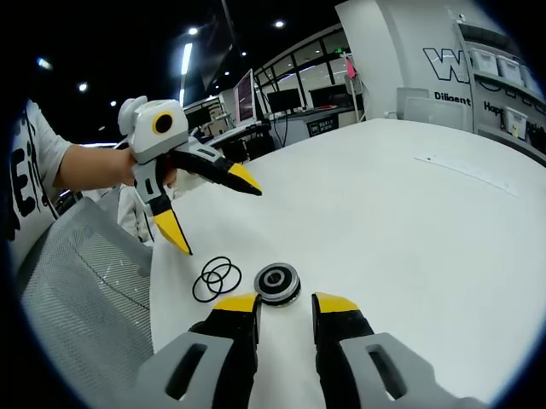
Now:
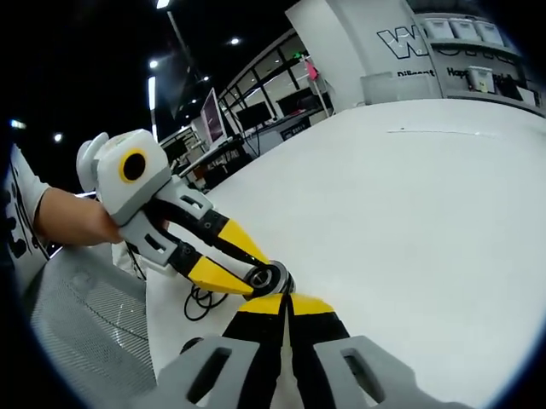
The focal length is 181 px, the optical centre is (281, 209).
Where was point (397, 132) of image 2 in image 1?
[425, 161]
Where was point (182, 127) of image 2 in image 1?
[210, 96]
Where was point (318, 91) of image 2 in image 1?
[353, 91]
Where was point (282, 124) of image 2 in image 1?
[311, 116]
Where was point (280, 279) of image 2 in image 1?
[291, 282]
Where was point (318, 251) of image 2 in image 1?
[329, 265]
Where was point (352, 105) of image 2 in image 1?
[384, 113]
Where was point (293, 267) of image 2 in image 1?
[304, 273]
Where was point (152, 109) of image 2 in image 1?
[183, 74]
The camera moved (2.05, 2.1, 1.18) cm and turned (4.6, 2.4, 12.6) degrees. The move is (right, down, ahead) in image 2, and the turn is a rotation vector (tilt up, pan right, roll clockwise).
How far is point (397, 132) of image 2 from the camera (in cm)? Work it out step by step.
Same point in image 1: (425, 161)
Lens distortion: too large to triangulate
Depth ≈ 31.5 cm
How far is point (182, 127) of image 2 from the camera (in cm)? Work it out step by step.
Same point in image 1: (210, 96)
Lens distortion: too large to triangulate
Depth ≈ 398.0 cm
